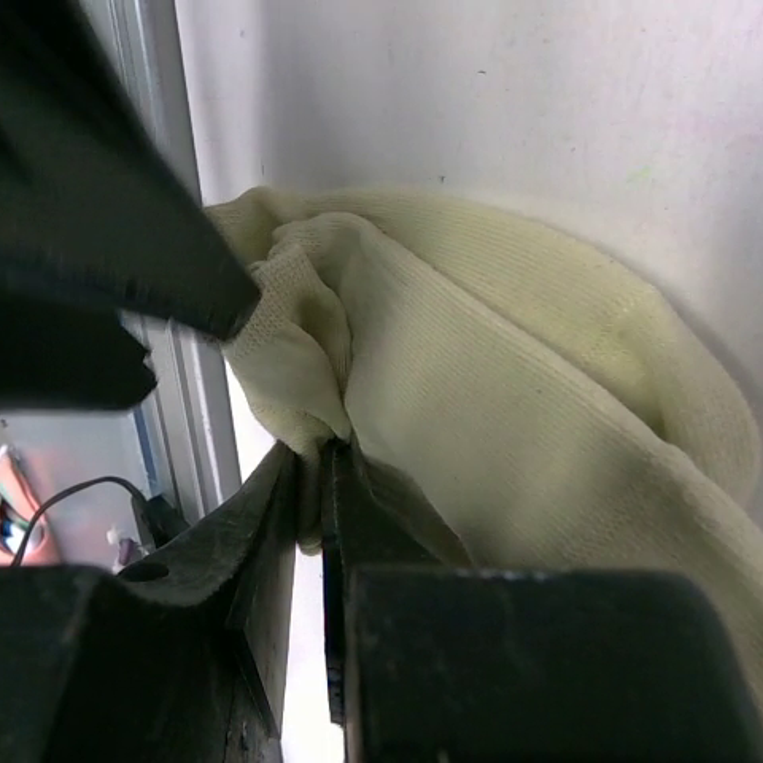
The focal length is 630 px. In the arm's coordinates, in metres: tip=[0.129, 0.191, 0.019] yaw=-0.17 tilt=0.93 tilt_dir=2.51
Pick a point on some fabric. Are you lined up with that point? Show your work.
Fabric: pixel (488, 356)
Spot straight below the gripper: (348, 438)
Error right in the picture ≈ 0.046 m
Error up in the picture ≈ 0.045 m
Picture right, in the arm's axes = (cos(yaw), sin(yaw)) = (cos(-0.17), sin(-0.17)) = (0.986, -0.169)
Picture up, in the arm's axes = (-sin(yaw), cos(yaw)) = (0.169, 0.986)
Move = error right × picture right + error up × picture up = 0.046 × (0.986, -0.169) + 0.045 × (0.169, 0.986) = (0.053, 0.037) m
New position = tip + move = (0.129, 0.191) + (0.053, 0.037) = (0.182, 0.228) m
Length of the move = √(0.053² + 0.037²) = 0.065 m
Lined up (within 0.02 m)? 0.065 ≥ 0.02, so no
